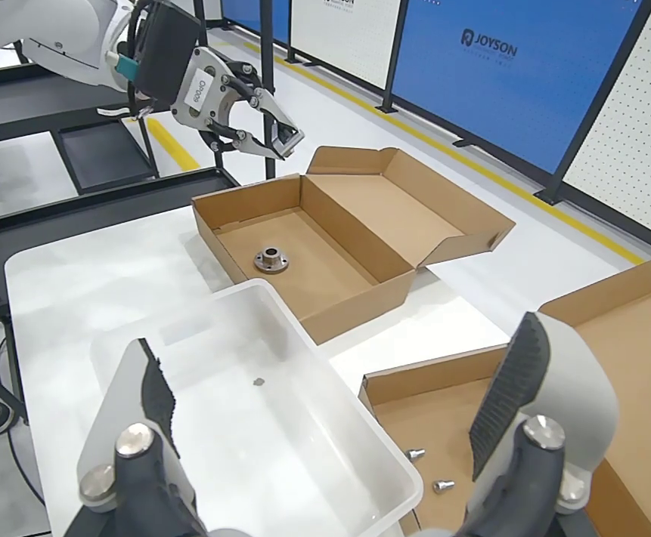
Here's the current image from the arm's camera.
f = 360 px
range to the spot at <234, 348> (cm): 46
range to the spot at <492, 355> (cm): 44
range to the spot at <643, 481> (cm): 30
range to the spot at <345, 220> (cm): 63
range to the spot at <12, 387> (cm): 100
